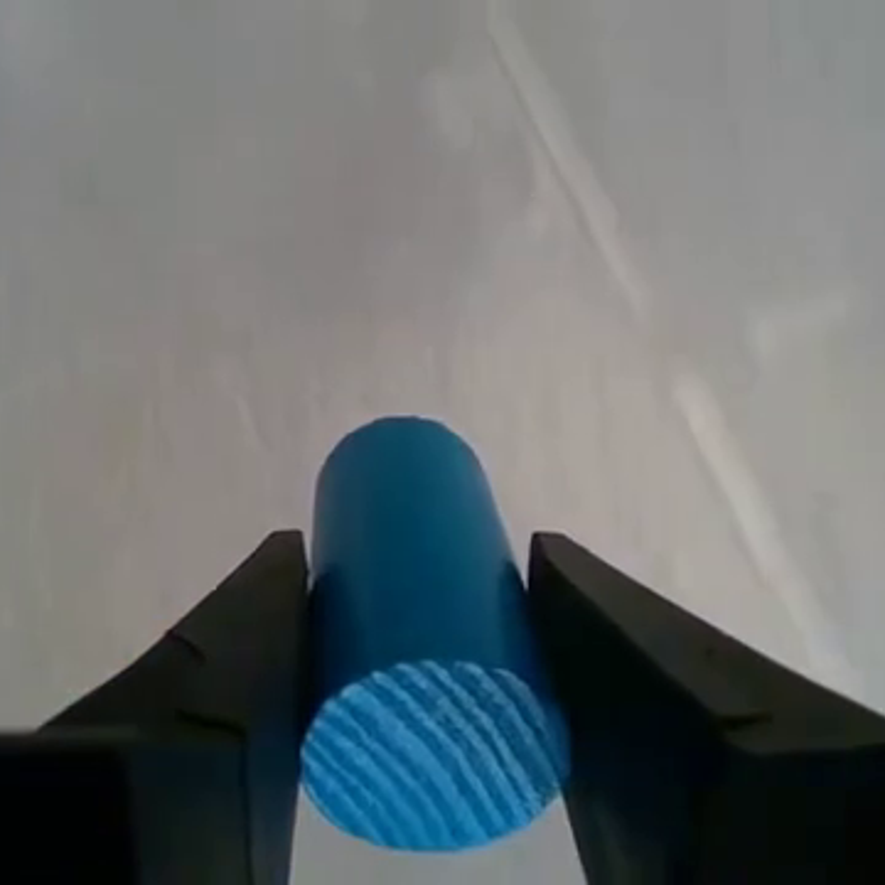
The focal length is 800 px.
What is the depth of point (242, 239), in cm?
30.0
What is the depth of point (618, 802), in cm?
7.6
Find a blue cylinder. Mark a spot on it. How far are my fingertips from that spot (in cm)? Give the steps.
Where the fingertips would meet: at (409, 575), depth ~ 10.9 cm
Blue cylinder: at (436, 748), depth ~ 8.0 cm
Ahead = object depth - fingertip depth = 8.0 - 10.9 = -2.9 cm
Right of the fingertips ~ 0.0 cm
Down from the fingertips ~ 1.3 cm
Straight-line distance = sqrt(ahead**2 + right**2 + down**2) = sqrt((-2.9)**2 + 0.0**2 + 1.3**2) = 3.2 cm
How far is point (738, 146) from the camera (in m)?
0.267
